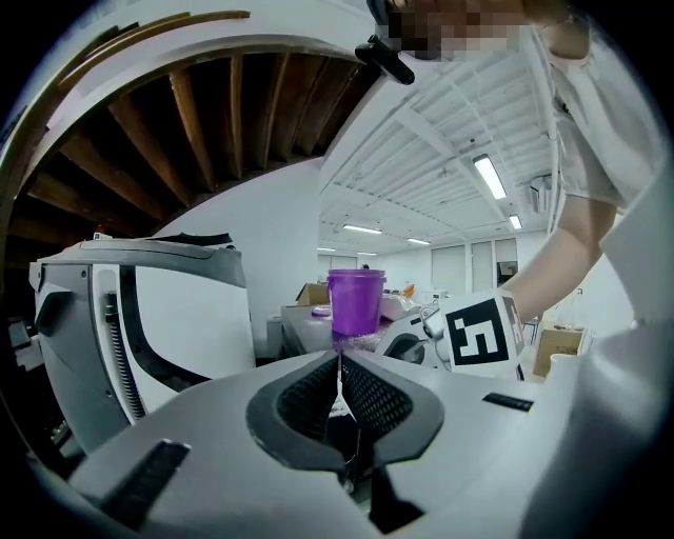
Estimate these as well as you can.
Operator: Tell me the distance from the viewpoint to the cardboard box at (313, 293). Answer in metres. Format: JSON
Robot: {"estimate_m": 1.26}
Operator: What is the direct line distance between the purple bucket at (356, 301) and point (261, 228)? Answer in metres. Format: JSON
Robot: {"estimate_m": 1.48}
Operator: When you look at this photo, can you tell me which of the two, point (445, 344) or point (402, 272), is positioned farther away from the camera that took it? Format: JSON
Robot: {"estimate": "point (402, 272)"}
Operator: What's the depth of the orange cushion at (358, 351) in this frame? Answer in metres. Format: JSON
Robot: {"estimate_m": null}
